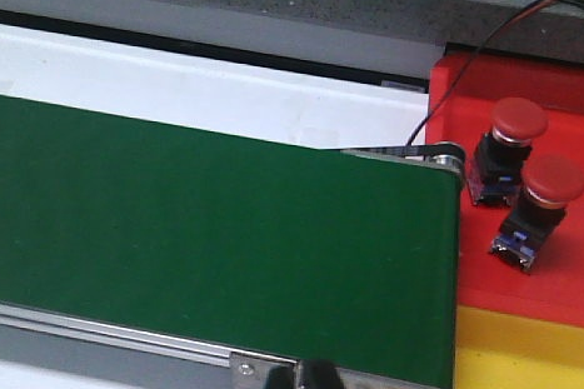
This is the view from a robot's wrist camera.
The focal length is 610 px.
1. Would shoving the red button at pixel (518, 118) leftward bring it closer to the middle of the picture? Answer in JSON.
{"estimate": "yes"}
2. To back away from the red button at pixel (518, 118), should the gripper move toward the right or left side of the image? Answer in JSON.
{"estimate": "left"}
